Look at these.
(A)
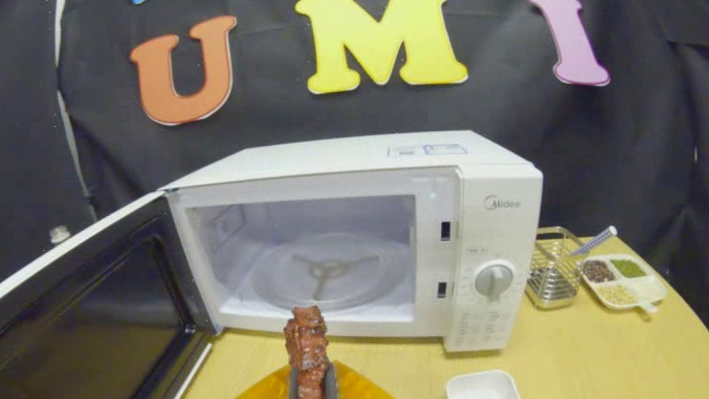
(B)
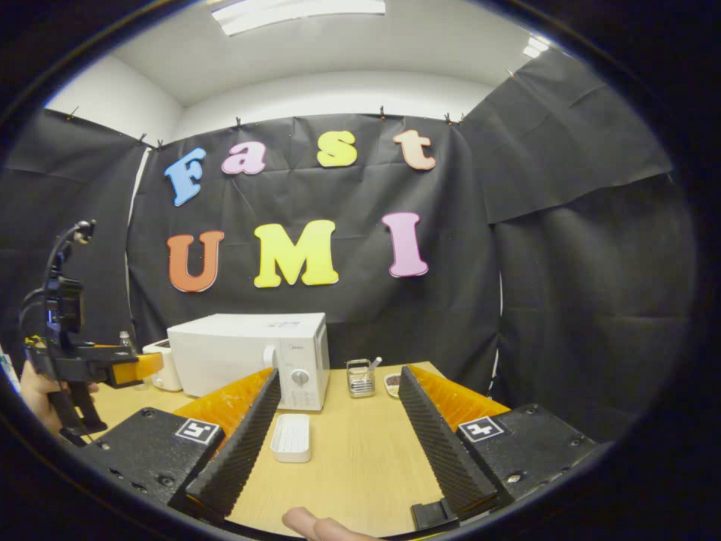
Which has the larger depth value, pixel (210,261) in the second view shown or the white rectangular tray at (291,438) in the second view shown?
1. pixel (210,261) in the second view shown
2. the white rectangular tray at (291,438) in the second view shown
1. pixel (210,261) in the second view shown
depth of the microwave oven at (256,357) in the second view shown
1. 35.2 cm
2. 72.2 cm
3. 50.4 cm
3. 50.4 cm
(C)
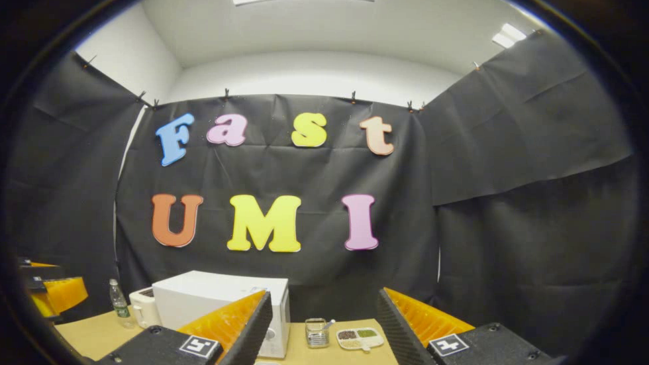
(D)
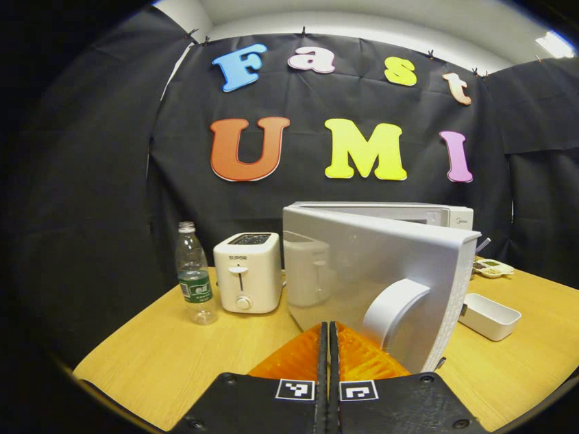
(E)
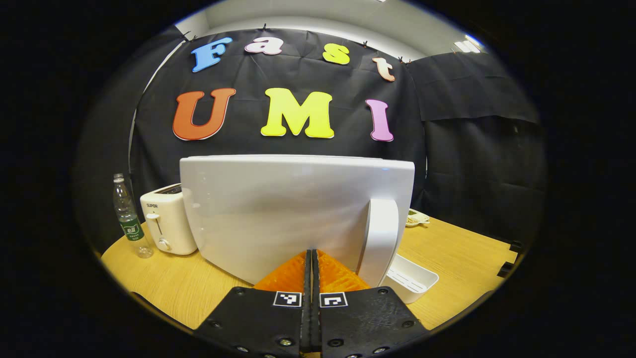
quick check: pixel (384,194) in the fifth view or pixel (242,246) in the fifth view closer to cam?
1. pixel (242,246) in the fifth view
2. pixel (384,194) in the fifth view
2. pixel (384,194) in the fifth view
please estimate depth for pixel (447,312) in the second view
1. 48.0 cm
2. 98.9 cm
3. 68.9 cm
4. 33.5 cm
2. 98.9 cm
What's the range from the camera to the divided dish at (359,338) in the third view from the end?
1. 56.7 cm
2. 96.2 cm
1. 56.7 cm
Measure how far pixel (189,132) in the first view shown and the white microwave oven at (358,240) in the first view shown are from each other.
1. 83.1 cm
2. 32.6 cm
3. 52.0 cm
3. 52.0 cm
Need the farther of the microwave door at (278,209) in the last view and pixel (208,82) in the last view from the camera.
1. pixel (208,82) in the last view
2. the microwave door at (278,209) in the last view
1. pixel (208,82) in the last view
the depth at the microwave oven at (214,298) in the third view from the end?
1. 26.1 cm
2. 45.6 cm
2. 45.6 cm
